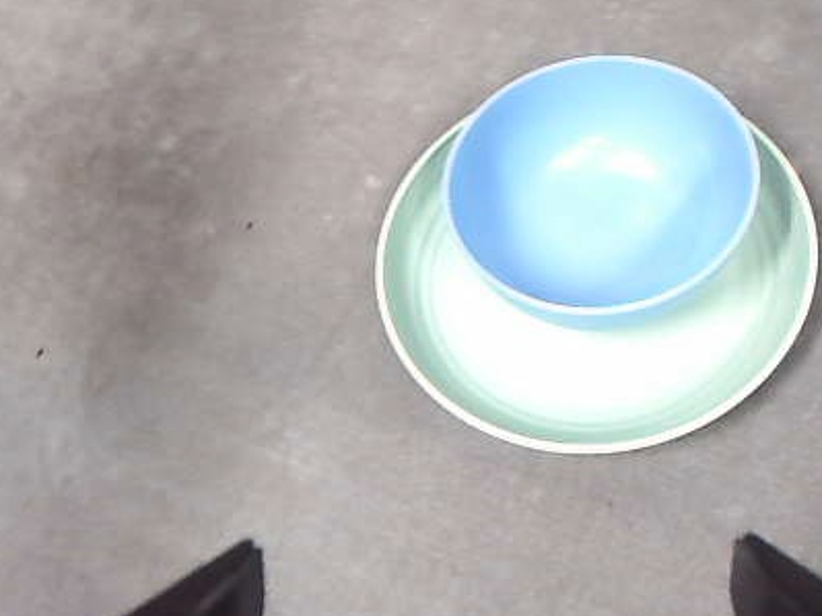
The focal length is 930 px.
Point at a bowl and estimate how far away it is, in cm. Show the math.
Position in the image: (600, 180)
Opposite edges: (500, 286), (703, 83)
Span in pixels = sqrt((703 - 500)**2 + (286 - 83)**2) = 287 px
True span ~ 13.2 cm
Depth = focal length * true span / span in pixels = 930 * 13.2 / 287 = 42.8 cm
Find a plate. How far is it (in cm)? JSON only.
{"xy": [584, 369], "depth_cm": 42.5}
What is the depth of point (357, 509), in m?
0.41
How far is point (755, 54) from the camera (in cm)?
49.4
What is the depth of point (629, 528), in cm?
39.3
